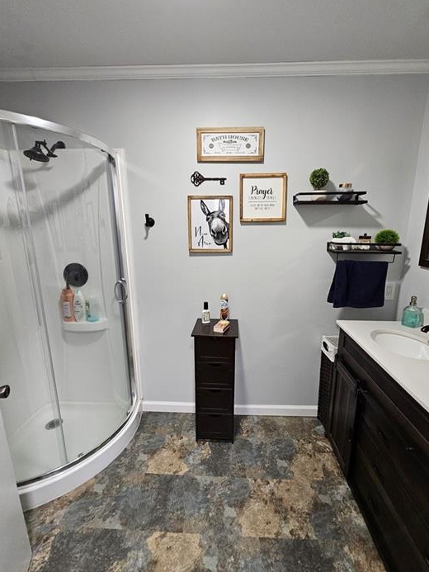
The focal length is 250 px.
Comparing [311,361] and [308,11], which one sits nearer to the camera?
[308,11]

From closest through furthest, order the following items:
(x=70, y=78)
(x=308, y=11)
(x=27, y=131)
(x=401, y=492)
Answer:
(x=401, y=492), (x=308, y=11), (x=27, y=131), (x=70, y=78)

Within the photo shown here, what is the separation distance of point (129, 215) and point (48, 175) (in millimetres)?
536

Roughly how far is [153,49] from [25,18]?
2.04 ft

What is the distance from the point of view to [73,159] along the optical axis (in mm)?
1718

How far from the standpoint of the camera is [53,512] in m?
1.42

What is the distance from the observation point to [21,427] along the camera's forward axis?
1792 mm

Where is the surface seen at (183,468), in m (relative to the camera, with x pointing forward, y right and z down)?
(1.67, -0.20, 1.20)

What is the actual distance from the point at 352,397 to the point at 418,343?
0.50 meters

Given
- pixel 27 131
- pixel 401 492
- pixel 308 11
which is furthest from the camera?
pixel 27 131

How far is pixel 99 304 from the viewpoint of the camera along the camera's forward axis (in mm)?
1978

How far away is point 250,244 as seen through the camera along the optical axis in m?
1.86

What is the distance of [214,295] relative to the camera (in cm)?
197

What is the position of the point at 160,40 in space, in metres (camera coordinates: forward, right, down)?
(1.42, -0.30, -1.37)

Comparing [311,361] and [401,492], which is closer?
[401,492]

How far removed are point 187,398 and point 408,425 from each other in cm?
160

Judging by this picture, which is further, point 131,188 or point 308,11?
point 131,188

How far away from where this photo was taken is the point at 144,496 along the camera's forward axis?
4.91 feet

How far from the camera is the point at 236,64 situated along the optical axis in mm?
1618

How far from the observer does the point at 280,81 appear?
1.65 metres

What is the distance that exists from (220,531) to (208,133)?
2348 millimetres

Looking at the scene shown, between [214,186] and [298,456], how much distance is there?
6.43 feet

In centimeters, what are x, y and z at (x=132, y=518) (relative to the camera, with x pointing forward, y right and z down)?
(138, -44, 126)
